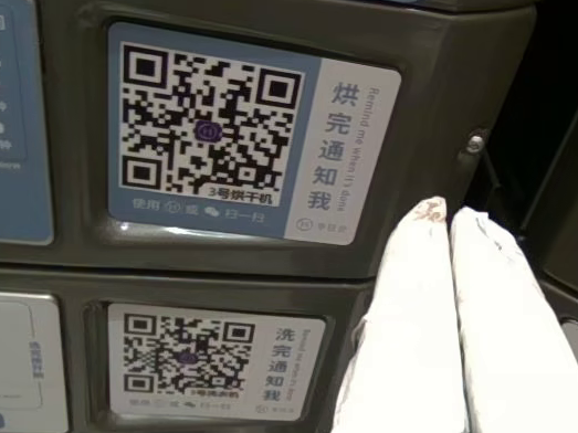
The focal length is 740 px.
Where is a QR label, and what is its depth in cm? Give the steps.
Location: (207, 362)
Opposite edges: (112, 361), (314, 363)
Apparent span = sqrt((314 - 112)^2 + (363 - 361)^2) = 202 px
Actual span: about 9.7 cm
Depth = focal length * actual span / apparent span = 740 * 9.7 / 202 = 35.5 cm
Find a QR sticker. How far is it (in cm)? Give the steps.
Location: (207, 106)
Opposite edges: (121, 114), (293, 137)
Apparent span = sqrt((293 - 121)^2 + (137 - 114)^2) = 174 px
Actual span: about 6.1 cm
Depth = focal length * actual span / apparent span = 740 * 6.1 / 174 = 25.9 cm
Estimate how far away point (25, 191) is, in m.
0.268
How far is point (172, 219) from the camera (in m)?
0.291
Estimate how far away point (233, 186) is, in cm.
28.4
